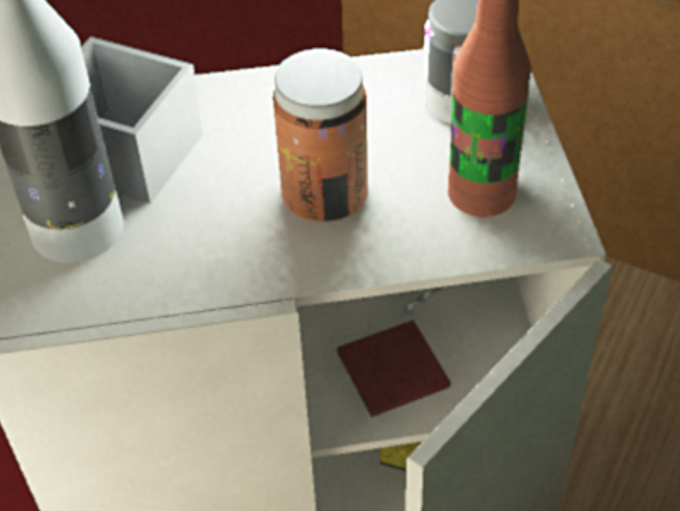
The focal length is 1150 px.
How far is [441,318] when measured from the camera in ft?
3.921

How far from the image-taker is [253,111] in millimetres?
1073

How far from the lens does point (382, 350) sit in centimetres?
115.7

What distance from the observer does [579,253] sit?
94.4 centimetres

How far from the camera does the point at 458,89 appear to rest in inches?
35.12

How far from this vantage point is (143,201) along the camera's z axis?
0.998 m

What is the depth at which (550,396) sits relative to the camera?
98.2 centimetres

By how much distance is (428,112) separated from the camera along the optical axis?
1.065 metres

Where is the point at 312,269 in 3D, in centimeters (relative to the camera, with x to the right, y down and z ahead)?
(-2.2, 1.1, 94.2)

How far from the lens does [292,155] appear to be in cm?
92.2
